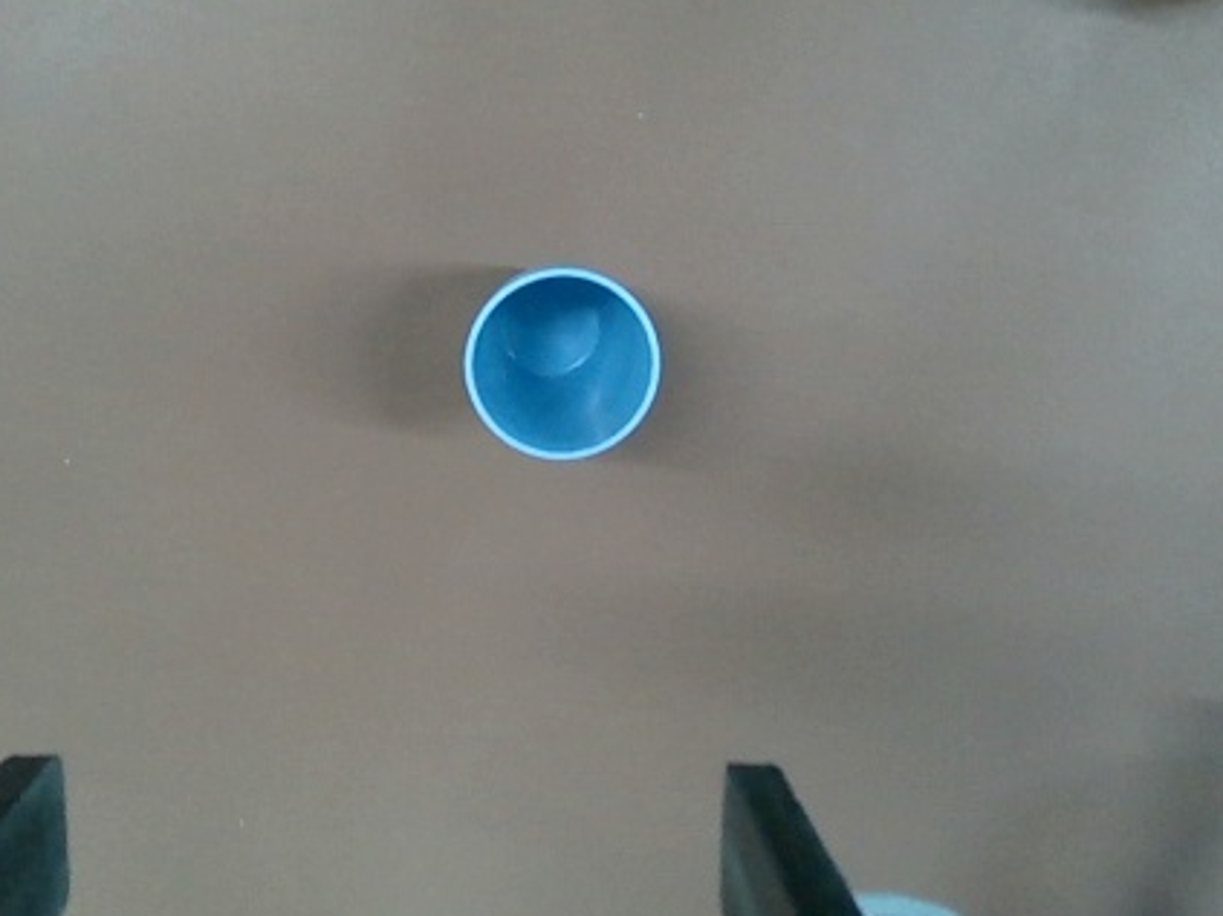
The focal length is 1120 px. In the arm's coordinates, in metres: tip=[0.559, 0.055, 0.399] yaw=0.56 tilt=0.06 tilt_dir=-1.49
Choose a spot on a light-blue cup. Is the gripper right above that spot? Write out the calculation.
Light-blue cup: pixel (565, 362)
Spot straight below the gripper: (470, 367)
Gap right in the image ≈ 0.047 m
Gap up in the image ≈ 0.002 m
Image right, in the arm's axes = (cos(yaw), sin(yaw)) = (cos(0.56), sin(0.56)) = (0.847, 0.531)
Image up, in the arm's axes = (-sin(yaw), cos(yaw)) = (-0.531, 0.847)
Move = gap right × image right + gap up × image up = 0.047 × (0.847, 0.531) + 0.002 × (-0.531, 0.847) = (0.039, 0.027) m
Goal = tip + move = (0.559, 0.055) + (0.039, 0.027) = (0.598, 0.082) m
Distance to move = √(0.039² + 0.027²) = 0.047 m
Lined up (within 0.02 m)? 0.047 ≥ 0.02, so no
